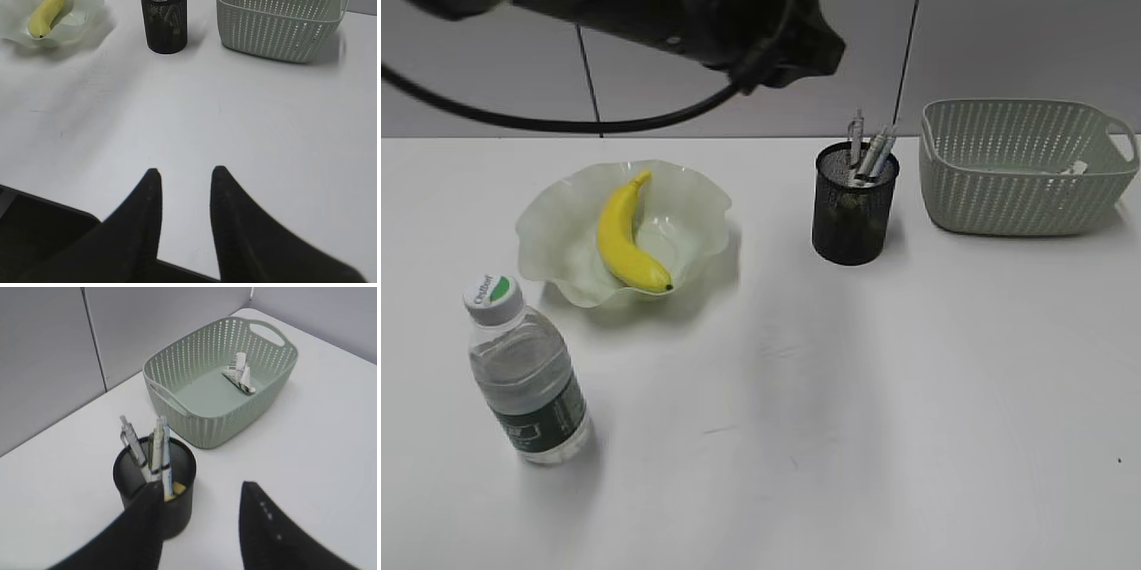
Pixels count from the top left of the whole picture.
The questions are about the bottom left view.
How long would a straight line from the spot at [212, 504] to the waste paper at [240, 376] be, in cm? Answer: Estimated: 22.7 cm.
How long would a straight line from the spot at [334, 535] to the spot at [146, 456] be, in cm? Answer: Estimated: 24.1 cm.
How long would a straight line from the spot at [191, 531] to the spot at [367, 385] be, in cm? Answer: Estimated: 39.1 cm.
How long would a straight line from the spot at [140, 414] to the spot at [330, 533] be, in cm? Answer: Estimated: 30.4 cm.
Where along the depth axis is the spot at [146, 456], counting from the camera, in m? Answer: Roughly 0.338 m from the viewpoint.
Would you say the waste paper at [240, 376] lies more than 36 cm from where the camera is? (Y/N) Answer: Y
